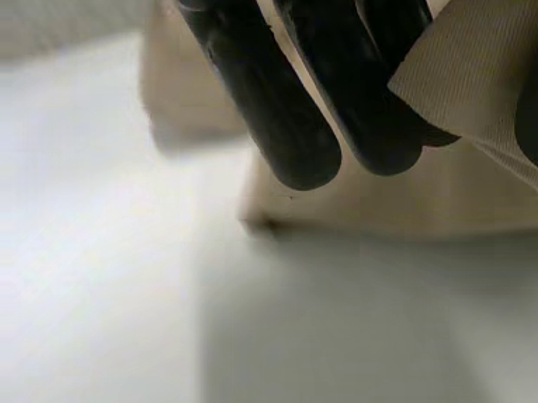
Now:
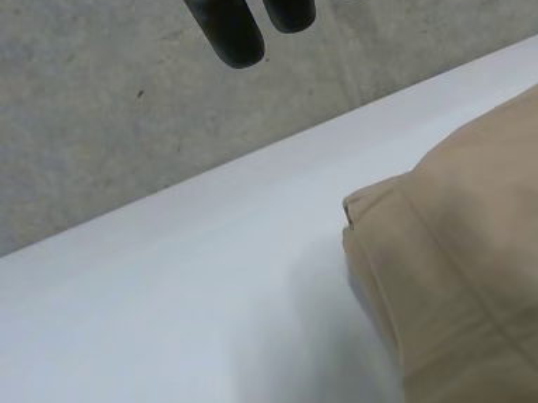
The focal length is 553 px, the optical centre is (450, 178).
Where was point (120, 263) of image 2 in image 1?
[101, 84]
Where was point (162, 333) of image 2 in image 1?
[136, 141]
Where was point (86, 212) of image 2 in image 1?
[70, 40]
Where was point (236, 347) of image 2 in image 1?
[201, 156]
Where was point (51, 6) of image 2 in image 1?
out of view
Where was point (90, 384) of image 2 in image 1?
[70, 173]
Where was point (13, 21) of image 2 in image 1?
out of view
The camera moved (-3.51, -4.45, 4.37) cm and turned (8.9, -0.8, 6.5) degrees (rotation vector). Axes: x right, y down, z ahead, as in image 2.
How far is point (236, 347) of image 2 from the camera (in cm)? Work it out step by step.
Same point in image 1: (201, 156)
Lens distortion: small
Without the rotation = (201, 156) rotated by (-8.9, 0.8, -6.5) degrees = (212, 270)
Parallax in y = 270 − 347 = -77 px
Pixels from centre = 270 − 178 = 92 px
Depth = (focal length × move down − pixels from centre × move ahead) / parallax = (553 × (-4.45) − 92 × 4.37) / (-77) = (-2460.85 − 402.04) / (-77) = -2862.89 / (-77) = 37.2 cm
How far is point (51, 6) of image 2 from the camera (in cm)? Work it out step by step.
Same point in image 1: out of view, so can't triangulate
Estimated depth ≈ 50.8 cm
